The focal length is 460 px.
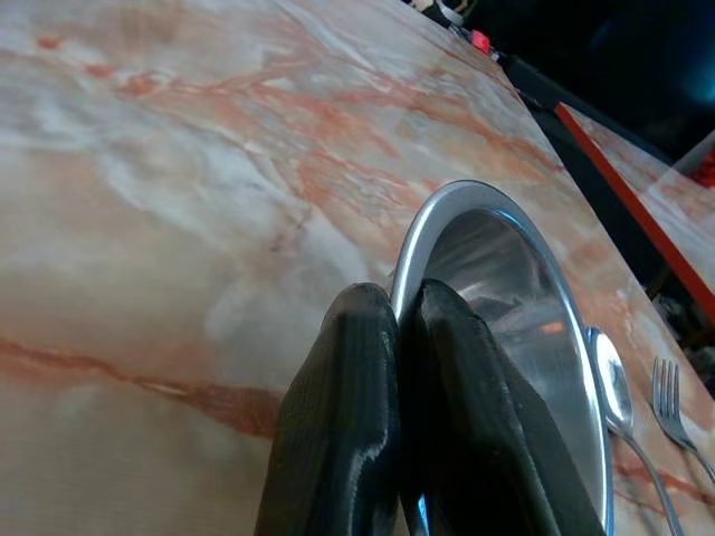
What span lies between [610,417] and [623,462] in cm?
2.1

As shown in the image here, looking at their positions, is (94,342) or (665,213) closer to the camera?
(94,342)

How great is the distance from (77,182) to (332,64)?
27.1 cm

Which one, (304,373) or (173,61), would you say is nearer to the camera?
(304,373)

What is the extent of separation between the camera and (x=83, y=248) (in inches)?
6.04

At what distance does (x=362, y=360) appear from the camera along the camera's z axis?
64 millimetres

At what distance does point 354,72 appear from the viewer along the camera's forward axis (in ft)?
1.31

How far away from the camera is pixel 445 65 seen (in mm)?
585

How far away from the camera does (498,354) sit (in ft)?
0.23

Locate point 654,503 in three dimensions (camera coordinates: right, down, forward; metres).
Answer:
(0.136, 0.110, 0.211)

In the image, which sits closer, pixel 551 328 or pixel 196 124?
pixel 551 328

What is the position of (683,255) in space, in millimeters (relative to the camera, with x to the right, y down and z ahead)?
(379, -14, 535)

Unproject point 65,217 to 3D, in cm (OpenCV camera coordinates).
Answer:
(-10.5, -1.8, 15.8)

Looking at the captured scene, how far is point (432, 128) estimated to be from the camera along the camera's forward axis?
402 mm

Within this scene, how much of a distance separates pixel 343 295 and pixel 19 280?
11.2cm

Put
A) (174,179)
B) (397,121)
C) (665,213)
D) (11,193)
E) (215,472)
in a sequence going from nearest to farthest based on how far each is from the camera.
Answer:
(215,472) < (11,193) < (174,179) < (397,121) < (665,213)

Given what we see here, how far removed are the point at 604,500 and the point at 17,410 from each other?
182mm

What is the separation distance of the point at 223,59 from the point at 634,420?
0.33 meters

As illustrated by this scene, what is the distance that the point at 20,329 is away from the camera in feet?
0.42

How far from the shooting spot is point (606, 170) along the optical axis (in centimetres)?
70.0

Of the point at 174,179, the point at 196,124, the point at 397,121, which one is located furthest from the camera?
the point at 397,121

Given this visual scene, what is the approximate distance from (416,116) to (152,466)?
1.157ft

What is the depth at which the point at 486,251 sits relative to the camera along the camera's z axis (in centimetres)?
15.9
